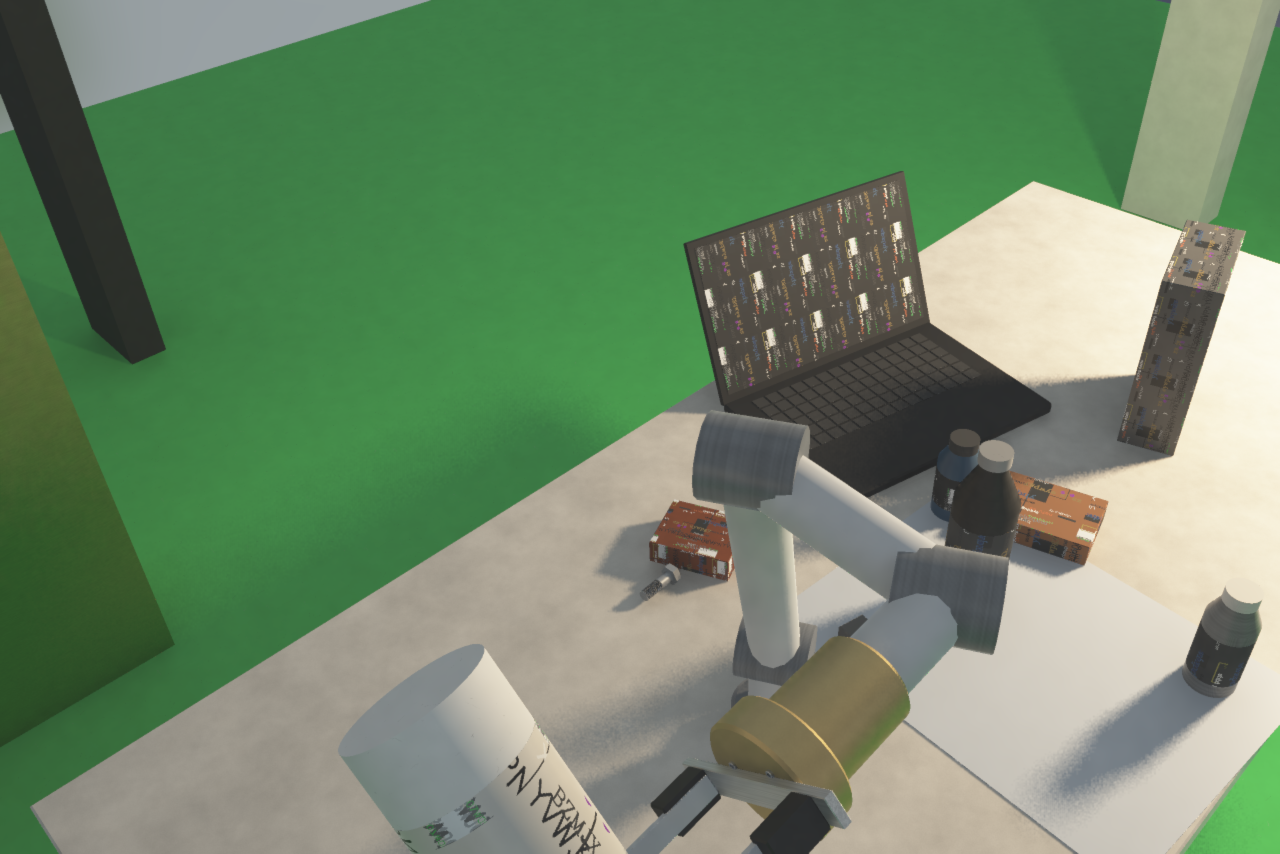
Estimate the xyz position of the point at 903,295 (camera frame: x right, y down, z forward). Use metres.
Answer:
(0.338, -0.168, 1.484)

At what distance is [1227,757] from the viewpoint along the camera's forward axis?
98.6cm

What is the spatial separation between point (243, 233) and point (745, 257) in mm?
2813

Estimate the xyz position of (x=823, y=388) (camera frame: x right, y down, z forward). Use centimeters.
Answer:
(22.2, -4.7, 140.2)

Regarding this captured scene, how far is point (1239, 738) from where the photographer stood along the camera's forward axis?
1001 millimetres

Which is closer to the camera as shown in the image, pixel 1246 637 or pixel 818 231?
pixel 1246 637

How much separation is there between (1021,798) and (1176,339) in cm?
53.8

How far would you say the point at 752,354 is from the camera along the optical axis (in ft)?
4.568

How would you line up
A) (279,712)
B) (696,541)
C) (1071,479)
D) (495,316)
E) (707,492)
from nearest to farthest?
(707,492) < (279,712) < (696,541) < (1071,479) < (495,316)

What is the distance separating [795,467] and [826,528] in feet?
0.128

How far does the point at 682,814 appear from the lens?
0.607 m

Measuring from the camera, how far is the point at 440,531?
2609 millimetres

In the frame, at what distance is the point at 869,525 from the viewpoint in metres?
0.656

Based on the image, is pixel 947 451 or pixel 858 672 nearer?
pixel 858 672

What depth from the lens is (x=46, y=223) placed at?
3.867m

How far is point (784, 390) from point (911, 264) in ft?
0.823

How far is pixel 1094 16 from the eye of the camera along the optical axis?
5055 millimetres
